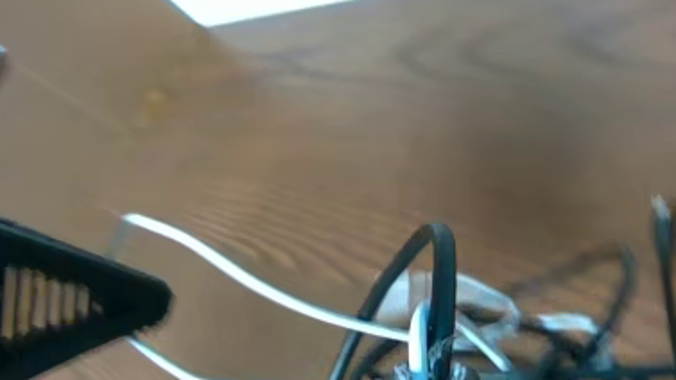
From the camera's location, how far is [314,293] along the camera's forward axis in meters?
0.52

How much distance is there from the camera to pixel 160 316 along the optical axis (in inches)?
9.47

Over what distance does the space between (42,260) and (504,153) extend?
0.35m

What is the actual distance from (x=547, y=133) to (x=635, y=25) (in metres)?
0.11

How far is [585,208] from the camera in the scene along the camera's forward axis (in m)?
0.39

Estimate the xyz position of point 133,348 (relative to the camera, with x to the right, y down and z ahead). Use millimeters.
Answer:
(-222, 176, 671)

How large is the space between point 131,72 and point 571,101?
744 millimetres

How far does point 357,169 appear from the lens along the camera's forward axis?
0.57 meters

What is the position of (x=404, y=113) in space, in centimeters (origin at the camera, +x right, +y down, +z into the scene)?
(6.6, -7.4, 56.6)

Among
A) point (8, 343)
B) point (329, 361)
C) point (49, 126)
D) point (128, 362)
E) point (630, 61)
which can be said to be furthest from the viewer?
point (49, 126)

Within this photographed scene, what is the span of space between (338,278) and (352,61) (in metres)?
0.27

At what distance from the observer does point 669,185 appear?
1.161ft

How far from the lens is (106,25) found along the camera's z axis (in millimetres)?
944

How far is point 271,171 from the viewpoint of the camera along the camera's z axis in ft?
2.18

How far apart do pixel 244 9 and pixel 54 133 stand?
0.33 m

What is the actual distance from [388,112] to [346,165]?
0.222 ft

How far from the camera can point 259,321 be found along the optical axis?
0.55m

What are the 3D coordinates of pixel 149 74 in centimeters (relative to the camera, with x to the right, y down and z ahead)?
(-29.6, -18.5, 99.2)

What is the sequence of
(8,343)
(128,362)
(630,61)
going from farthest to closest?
(128,362)
(630,61)
(8,343)

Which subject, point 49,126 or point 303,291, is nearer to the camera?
point 303,291

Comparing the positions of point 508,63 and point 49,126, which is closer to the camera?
point 508,63

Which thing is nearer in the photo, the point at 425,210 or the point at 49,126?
the point at 425,210

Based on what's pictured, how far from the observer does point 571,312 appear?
0.36 meters
